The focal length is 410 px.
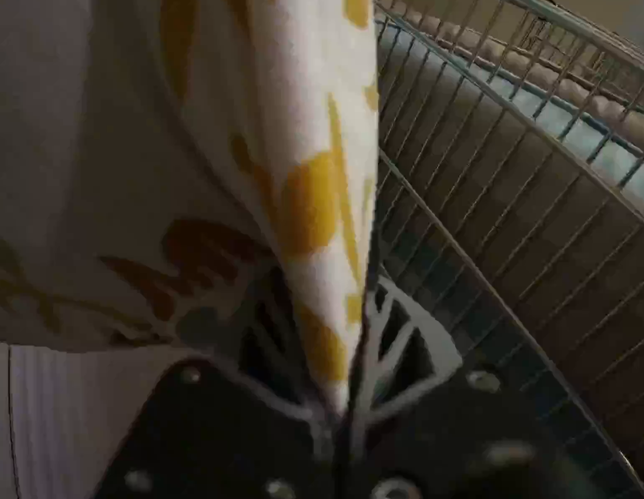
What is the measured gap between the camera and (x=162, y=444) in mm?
63

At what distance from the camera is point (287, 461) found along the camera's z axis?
0.062 metres

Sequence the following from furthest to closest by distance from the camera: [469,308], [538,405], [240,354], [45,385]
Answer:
[45,385] > [469,308] > [538,405] > [240,354]

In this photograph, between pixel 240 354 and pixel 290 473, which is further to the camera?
pixel 240 354

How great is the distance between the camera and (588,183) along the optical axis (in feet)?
0.629

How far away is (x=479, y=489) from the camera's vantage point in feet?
0.179

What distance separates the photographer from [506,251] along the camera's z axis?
0.242m

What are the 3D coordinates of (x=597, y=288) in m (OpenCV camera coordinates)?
(0.140, 0.023, 0.197)

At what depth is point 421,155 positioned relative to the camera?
29.0 cm

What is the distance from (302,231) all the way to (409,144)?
254 millimetres

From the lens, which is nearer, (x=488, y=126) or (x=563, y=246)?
(x=563, y=246)

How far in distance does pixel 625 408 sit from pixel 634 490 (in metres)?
0.049

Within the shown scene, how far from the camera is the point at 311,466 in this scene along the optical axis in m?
0.061

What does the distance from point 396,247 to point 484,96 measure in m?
0.138

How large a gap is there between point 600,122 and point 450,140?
0.096m

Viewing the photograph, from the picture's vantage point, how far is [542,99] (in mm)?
209

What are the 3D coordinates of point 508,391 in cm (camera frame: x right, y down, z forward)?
(3.2, 2.5, 7.1)
